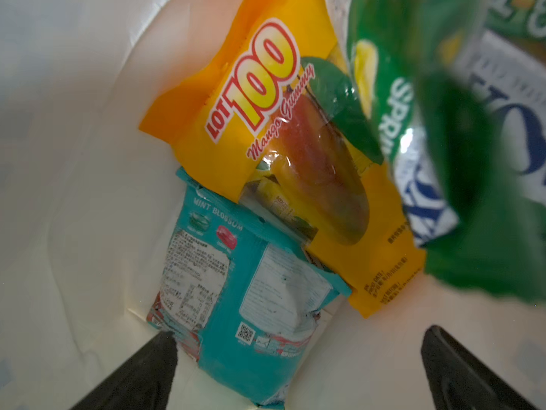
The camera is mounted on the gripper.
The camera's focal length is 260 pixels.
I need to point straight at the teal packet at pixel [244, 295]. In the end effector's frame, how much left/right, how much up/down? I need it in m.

Left 0.039 m and down 0.046 m.

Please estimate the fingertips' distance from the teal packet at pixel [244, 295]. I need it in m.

Approx. 0.090 m.

